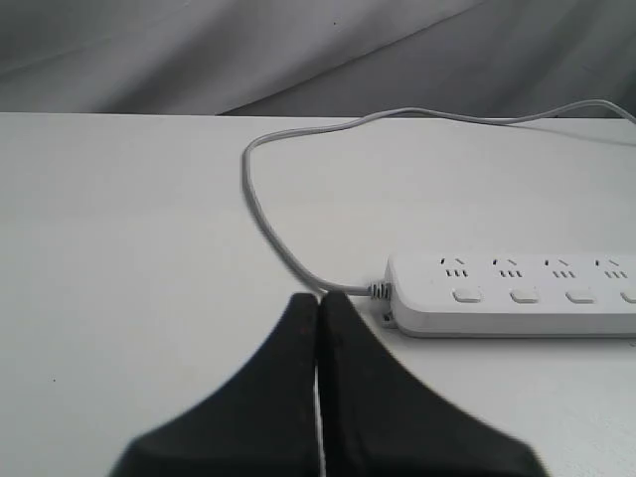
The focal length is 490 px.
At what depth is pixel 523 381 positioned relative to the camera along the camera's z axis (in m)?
0.32

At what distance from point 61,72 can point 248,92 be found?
0.32m

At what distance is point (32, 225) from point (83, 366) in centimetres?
19.2

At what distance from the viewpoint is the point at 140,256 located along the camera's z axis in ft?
1.38

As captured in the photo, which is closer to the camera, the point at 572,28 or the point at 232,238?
the point at 232,238

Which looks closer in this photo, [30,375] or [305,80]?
[30,375]

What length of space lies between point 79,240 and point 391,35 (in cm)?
68.2

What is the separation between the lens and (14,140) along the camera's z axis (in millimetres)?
597

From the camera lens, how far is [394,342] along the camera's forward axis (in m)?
0.34

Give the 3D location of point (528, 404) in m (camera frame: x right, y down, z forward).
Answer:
(0.130, 0.115, 0.303)

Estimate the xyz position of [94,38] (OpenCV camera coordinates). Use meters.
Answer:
(-0.365, -0.294, 0.815)

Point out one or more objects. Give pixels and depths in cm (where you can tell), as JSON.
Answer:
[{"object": "power strip", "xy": [517, 295], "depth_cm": 34.0}, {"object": "cord", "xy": [259, 219]}]

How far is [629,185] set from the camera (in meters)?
0.54

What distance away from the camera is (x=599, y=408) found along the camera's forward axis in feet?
0.99

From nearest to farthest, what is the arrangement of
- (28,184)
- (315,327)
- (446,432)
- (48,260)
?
(446,432) → (315,327) → (48,260) → (28,184)

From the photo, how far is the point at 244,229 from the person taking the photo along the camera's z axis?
1.505ft

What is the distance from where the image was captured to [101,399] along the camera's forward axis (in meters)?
0.30

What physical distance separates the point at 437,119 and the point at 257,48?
1.225ft
